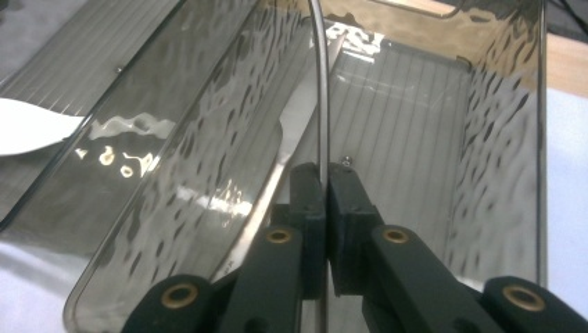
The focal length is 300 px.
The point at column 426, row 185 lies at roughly 0.205 metres from the camera.
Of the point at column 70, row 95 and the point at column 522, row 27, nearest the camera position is the point at column 522, row 27.
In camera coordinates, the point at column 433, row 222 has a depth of 0.194 metres.
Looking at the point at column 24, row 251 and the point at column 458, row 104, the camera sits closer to the point at column 24, row 251.
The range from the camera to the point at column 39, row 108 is 0.204 metres.
